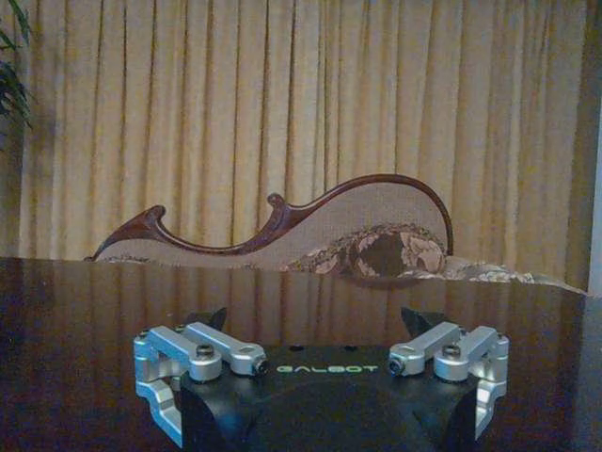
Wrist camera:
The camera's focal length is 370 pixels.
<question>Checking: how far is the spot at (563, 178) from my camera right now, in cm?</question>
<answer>213.1 centimetres</answer>
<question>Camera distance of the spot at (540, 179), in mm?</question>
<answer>2154 millimetres</answer>
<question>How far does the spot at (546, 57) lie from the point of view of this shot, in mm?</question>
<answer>2121 millimetres</answer>
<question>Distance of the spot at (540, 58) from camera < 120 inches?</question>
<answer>yes</answer>
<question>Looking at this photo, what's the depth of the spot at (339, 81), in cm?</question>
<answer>216.9 centimetres</answer>
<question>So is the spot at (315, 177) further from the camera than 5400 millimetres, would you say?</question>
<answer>no</answer>
